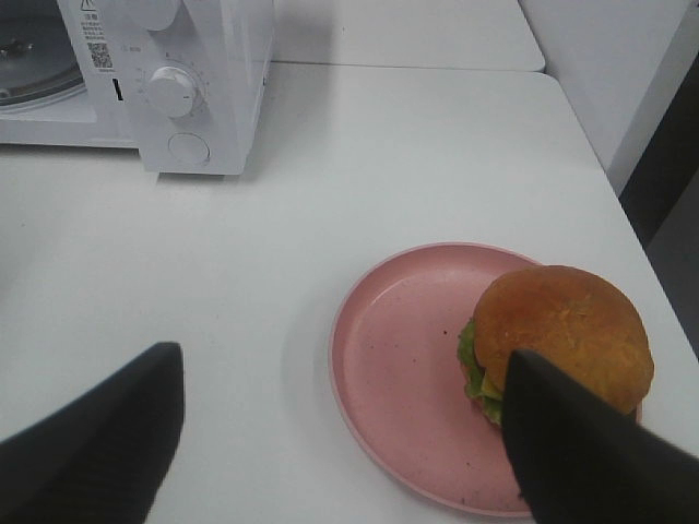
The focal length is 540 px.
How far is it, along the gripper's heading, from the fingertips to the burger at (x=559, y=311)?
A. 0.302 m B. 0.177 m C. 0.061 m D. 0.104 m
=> B
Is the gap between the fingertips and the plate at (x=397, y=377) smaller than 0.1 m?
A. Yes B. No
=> B
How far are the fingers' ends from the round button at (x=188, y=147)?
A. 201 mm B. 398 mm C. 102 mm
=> B
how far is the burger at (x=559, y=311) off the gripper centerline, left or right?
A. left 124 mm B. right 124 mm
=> B
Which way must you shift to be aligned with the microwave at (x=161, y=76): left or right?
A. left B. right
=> A
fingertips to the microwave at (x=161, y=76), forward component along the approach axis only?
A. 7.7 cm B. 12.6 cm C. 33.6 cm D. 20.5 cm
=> C
